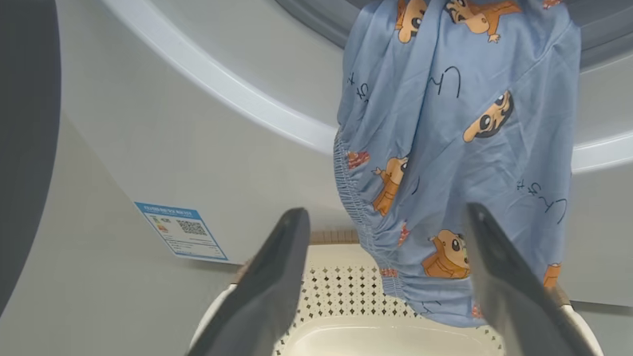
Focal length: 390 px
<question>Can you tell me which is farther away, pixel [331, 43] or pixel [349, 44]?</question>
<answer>Pixel [331, 43].</answer>
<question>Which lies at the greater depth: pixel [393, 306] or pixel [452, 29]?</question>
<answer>Pixel [393, 306].</answer>
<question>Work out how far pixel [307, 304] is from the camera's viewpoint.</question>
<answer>0.419 m.</answer>
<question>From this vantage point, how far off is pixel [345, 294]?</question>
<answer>0.408 m.</answer>
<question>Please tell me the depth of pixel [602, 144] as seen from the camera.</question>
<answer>0.252 m.</answer>
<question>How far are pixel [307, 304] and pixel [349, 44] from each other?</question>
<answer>0.293 m.</answer>
